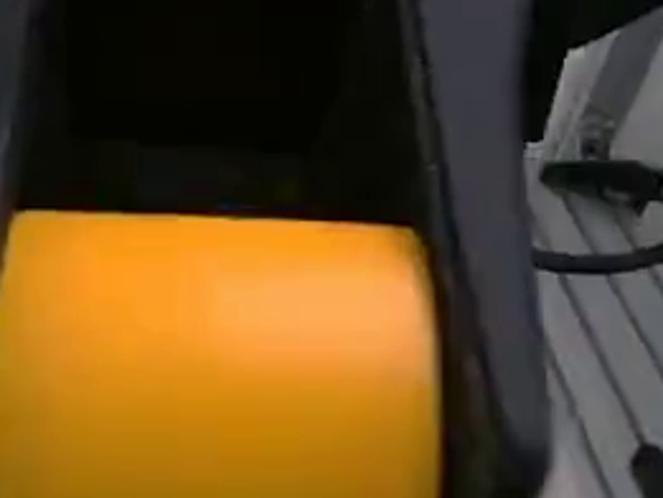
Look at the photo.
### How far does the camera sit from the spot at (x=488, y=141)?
77 millimeters

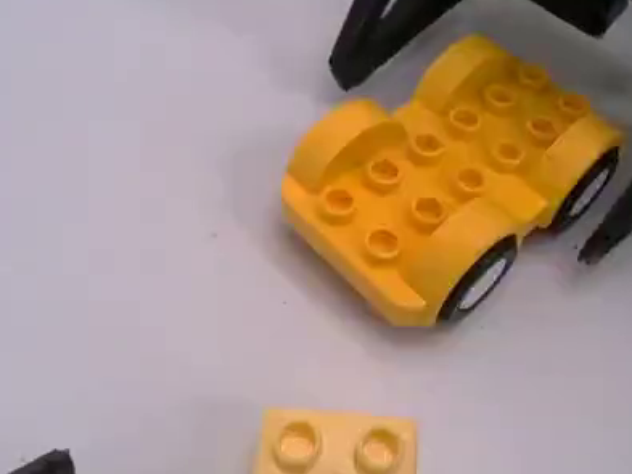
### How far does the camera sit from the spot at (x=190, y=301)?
166 millimeters

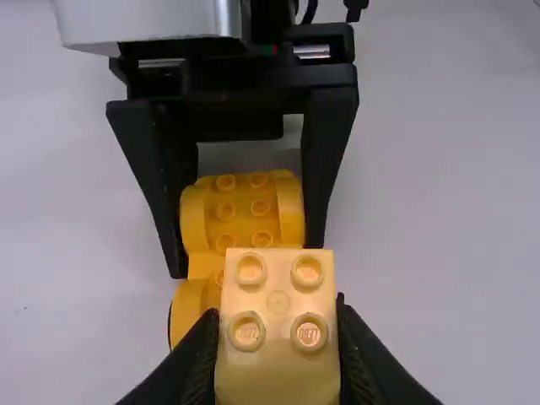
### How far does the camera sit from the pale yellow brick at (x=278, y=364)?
84 millimeters

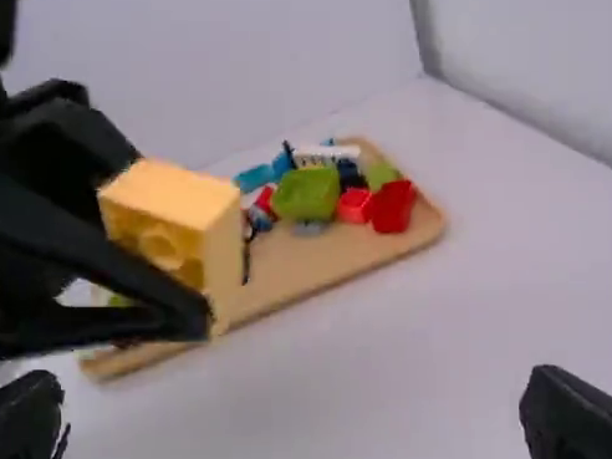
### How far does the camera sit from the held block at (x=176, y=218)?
118 millimeters

